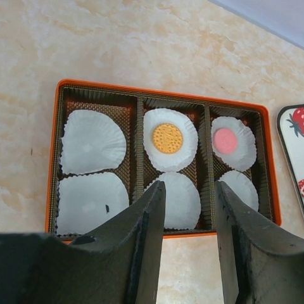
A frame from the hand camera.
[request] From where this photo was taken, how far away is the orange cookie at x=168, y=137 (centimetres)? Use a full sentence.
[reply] The distance between the lens and the orange cookie at x=168, y=137 is 42.2 centimetres.
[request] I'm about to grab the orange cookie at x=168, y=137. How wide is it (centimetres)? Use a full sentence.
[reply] To fit around the orange cookie at x=168, y=137, the fingers should spread 4.8 centimetres.
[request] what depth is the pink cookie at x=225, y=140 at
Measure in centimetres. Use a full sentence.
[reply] The distance from the camera to the pink cookie at x=225, y=140 is 46.4 centimetres.
